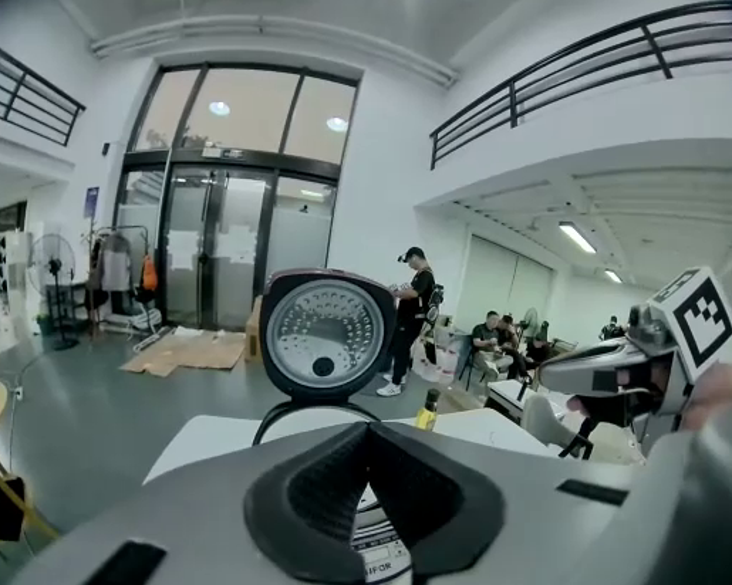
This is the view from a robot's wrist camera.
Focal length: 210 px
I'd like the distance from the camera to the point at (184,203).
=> 2480 mm
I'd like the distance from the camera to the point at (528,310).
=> 4500 mm
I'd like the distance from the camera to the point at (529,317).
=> 4121 mm
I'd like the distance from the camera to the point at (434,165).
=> 3079 mm
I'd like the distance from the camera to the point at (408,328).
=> 2156 mm
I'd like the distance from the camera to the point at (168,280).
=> 2522 mm
